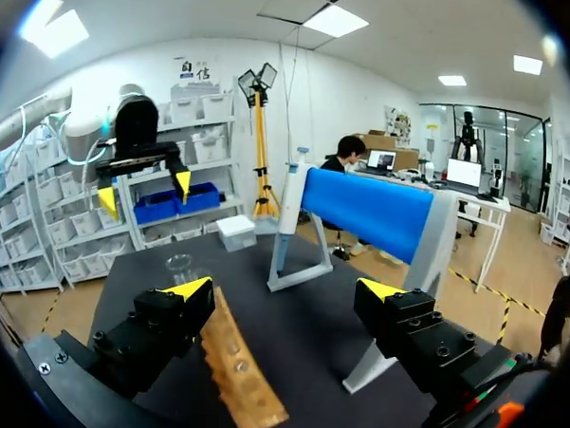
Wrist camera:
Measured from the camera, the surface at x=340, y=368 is 23 centimeters away.
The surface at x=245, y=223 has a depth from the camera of 65 centimeters.
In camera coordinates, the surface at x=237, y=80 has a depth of 162 centimeters.
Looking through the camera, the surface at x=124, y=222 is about 151 centimeters away.
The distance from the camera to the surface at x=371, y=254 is 185 centimeters.
